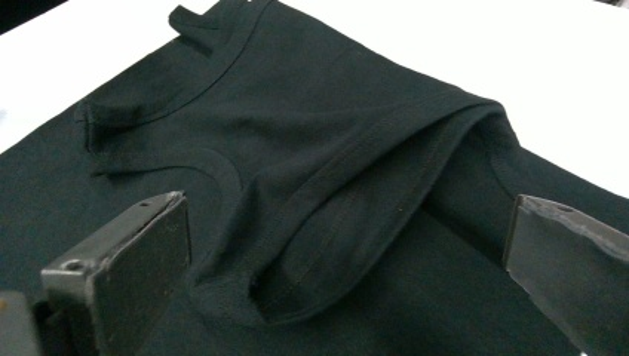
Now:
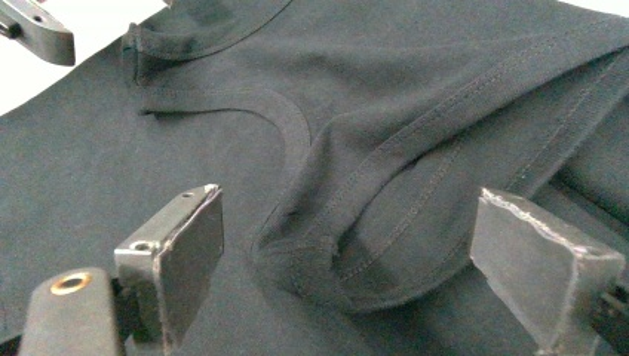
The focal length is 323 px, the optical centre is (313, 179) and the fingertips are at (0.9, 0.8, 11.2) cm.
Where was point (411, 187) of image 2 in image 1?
[323, 223]
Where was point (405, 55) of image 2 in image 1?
[311, 119]
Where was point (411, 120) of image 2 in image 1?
[316, 171]
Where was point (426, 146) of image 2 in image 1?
[331, 189]
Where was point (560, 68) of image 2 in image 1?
[413, 129]
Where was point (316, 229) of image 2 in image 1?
[243, 265]
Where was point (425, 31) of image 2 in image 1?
[327, 98]
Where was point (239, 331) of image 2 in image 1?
out of view
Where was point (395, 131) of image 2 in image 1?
[305, 180]
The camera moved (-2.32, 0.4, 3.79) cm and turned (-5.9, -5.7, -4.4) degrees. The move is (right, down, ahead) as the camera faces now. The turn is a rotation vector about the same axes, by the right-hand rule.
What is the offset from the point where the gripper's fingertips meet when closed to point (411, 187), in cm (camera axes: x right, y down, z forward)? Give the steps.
Match in image 1: (323, 223)
Lens distortion: small
Corrected for the turn = (323, 223) rotated by (5.9, 5.7, 4.4) degrees = (353, 192)
Parallax in x = 353 - 411 = -58 px
Pixels from centre = 353 - 313 = 40 px
Depth = (focal length · move right - pixels from centre · move ahead) / parallax = (323 · (-2.32) - 40 · 3.79) / (-58) = (-749.36 - 151.6) / (-58) = -900.96 / (-58) = 15.5 cm
Right of the camera = (x - centre x) · depth / focal length = (411 - 313) · 15.5 / 323 = 4.7 cm
Down from the camera = (y - centre y) · depth / focal length = (187 - 179) · 15.5 / 323 = 0.4 cm
Offset = (right, down, depth) - fingertips = (4.7, 0.4, 15.5) - (0.9, 0.8, 11.2) = (3.8, -0.4, 4.3) cm
Between the fingers? no
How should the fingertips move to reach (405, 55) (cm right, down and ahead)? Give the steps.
Match in image 1: (311, 119)
Lens distortion: small
Corrected for the turn = (311, 119) rotated by (5.9, 5.7, 4.4) degrees = (350, 85)
Parallax in x = 350 - 405 = -55 px
Pixels from centre = 350 - 313 = 37 px
Depth = (focal length · move right - pixels from centre · move ahead) / parallax = (323 · (-2.32) - 37 · 3.79) / (-55) = (-749.36 - 140.23) / (-55) = -889.59 / (-55) = 16.2 cm
Right of the camera = (x - centre x) · depth / focal length = (405 - 313) · 16.2 / 323 = 4.6 cm
Down from the camera = (y - centre y) · depth / focal length = (55 - 179) · 16.2 / 323 = -6.2 cm
Offset = (right, down, depth) - fingertips = (4.6, -6.2, 16.2) - (0.9, 0.8, 11.2) = (3.7, -7.0, 5.0) cm
Between the fingers? no
